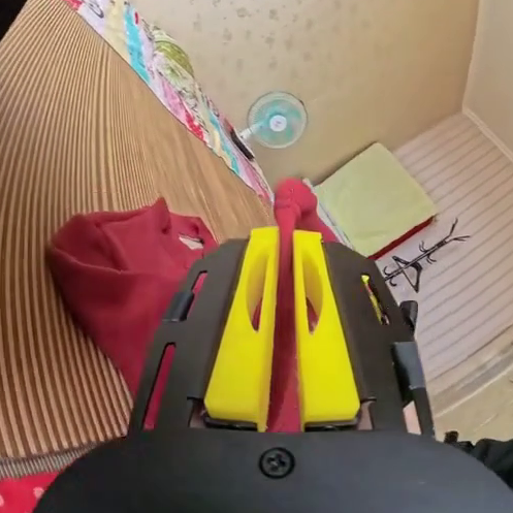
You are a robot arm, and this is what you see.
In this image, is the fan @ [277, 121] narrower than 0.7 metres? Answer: yes
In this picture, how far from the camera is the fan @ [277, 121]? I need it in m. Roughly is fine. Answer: 2.2 metres
